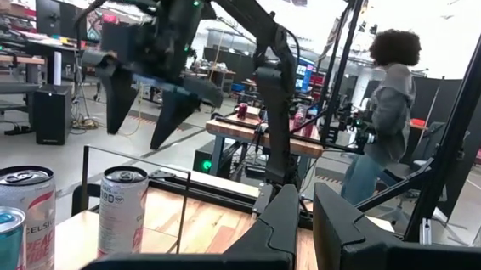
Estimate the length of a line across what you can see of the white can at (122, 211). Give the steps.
Physical span: about 5.4 cm
Edges: (100, 210), (144, 213)
Span in pixels = sqrt((144 - 100)^2 + (213 - 210)^2) = 44 px
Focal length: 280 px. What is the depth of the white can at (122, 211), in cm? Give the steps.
Depth = focal length * physical span / span in pixels = 280 * 5.4 / 44 = 34.4 cm
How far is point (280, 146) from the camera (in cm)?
66.1
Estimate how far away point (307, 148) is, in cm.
174.4
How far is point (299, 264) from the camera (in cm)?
59.5
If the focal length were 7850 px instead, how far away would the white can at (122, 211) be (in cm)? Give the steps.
Depth = focal length * physical span / span in pixels = 7850 * 5.4 / 44 = 963.4 cm
